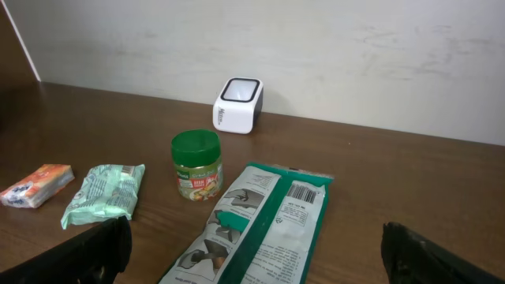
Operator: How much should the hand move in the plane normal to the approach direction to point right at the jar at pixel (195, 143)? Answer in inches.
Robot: To center the jar at pixel (195, 143) on the tool axis, the gripper moves 2.9 inches to the left and 2.9 inches down.
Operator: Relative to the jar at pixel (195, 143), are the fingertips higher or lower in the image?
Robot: In the image, the fingertips appear lower than the jar at pixel (195, 143).
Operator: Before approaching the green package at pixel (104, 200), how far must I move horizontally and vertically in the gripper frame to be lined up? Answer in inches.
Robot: In the gripper frame, pointing the fingers straight at the green package at pixel (104, 200) calls for a shift of 7.2 inches to the left and 5.0 inches down.
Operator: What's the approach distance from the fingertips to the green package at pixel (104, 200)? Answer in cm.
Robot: Approximately 18.4 centimetres.
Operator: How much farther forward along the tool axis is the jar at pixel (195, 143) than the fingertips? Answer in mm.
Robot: 236 millimetres or so.
